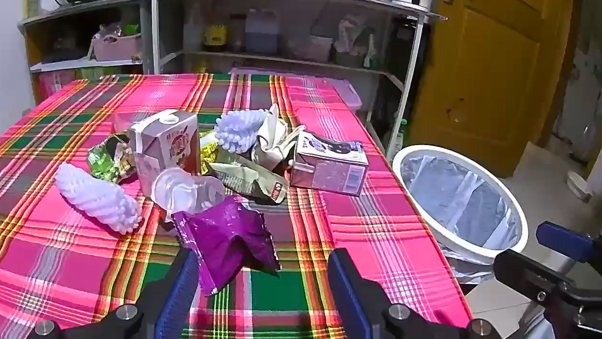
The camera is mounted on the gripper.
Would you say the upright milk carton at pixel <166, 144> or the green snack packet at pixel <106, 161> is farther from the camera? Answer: the green snack packet
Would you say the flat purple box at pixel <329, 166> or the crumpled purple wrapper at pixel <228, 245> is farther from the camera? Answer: the flat purple box
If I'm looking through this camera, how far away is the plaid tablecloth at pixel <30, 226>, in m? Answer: around 0.207 meters
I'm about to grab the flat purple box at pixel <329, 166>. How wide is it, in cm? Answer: around 7.1 centimeters
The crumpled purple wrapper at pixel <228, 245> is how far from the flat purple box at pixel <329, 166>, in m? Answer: around 0.132 meters
